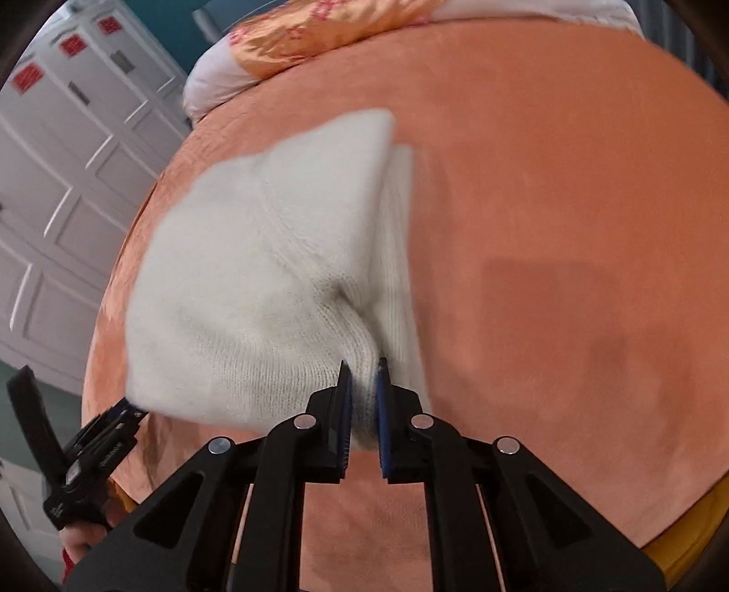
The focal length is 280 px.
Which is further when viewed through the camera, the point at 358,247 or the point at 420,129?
the point at 420,129

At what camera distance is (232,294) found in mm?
147

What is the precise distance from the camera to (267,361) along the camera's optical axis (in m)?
0.13

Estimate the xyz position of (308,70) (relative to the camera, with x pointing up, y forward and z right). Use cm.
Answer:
(58.3, 54.3, -14.2)

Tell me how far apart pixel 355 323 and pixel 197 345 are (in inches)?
3.82

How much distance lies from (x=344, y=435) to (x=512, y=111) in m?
0.31

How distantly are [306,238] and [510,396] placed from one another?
0.13 metres

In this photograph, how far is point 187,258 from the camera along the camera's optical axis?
17.6 cm

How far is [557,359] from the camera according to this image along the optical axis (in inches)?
4.76

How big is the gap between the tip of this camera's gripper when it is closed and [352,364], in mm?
19

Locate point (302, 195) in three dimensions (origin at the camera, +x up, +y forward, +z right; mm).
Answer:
(62, 162, -37)

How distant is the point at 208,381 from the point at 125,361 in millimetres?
287

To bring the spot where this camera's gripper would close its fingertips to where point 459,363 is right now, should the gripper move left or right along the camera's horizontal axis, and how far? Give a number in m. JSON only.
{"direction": "right", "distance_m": 0.051}

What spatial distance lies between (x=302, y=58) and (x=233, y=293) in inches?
35.90

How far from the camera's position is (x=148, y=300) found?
0.17m

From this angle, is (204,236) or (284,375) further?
(204,236)

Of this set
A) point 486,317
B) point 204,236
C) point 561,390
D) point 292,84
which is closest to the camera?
point 561,390

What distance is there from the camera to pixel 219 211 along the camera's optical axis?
7.48 inches

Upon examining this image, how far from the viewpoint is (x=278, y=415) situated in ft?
0.40

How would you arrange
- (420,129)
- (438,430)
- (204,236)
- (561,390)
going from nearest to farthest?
1. (438,430)
2. (561,390)
3. (204,236)
4. (420,129)

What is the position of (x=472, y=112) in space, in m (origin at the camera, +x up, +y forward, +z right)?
(0.190, 0.229, 0.113)

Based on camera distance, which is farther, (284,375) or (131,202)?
(131,202)

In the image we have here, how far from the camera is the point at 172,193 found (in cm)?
48.2

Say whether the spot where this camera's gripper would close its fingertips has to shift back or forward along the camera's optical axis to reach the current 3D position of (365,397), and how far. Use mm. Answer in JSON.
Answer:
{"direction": "back", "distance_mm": 21}

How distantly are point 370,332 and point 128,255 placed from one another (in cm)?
61.7

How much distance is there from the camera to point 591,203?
14.4cm

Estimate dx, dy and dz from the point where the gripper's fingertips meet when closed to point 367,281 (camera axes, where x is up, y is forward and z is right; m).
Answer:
(0.044, 0.006, 0.001)
